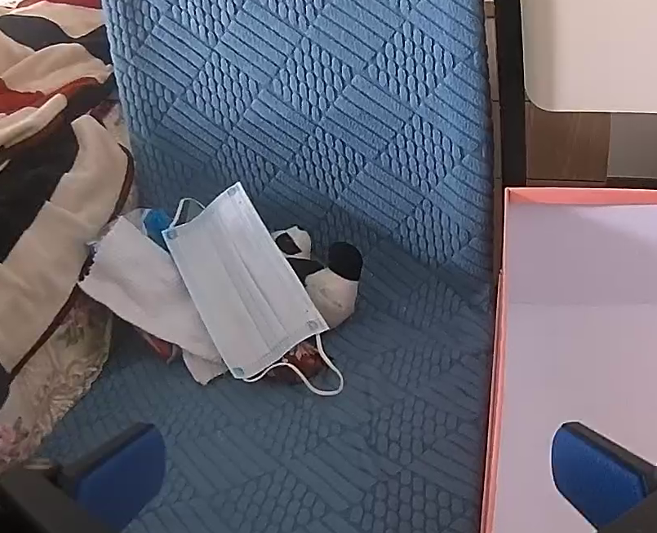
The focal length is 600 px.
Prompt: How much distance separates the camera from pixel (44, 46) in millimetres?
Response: approximately 782 millimetres

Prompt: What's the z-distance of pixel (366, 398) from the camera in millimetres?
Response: approximately 468 millimetres

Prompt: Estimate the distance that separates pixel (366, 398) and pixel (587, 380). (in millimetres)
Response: approximately 177 millimetres

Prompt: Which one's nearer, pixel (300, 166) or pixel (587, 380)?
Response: pixel (587, 380)

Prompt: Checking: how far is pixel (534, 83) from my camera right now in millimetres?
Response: approximately 458 millimetres

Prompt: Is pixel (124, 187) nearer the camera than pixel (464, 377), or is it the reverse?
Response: pixel (464, 377)

